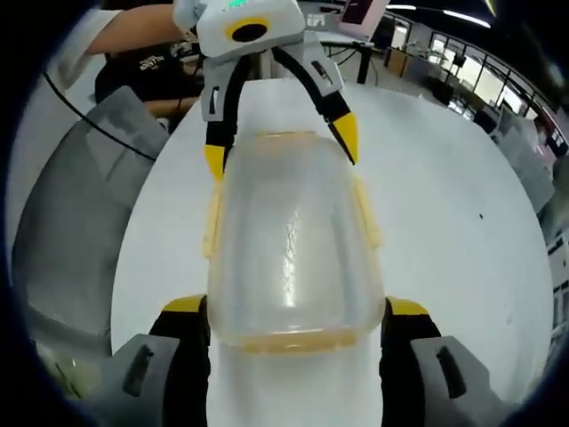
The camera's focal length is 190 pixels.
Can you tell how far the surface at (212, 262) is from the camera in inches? approximately 4.4 inches
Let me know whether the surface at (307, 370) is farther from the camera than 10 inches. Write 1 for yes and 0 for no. 0
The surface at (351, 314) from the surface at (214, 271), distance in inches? approximately 3.4 inches
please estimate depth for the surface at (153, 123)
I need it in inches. approximately 10.4 inches
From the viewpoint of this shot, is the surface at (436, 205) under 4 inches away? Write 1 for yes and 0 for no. 0
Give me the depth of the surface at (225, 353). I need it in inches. approximately 5.3 inches
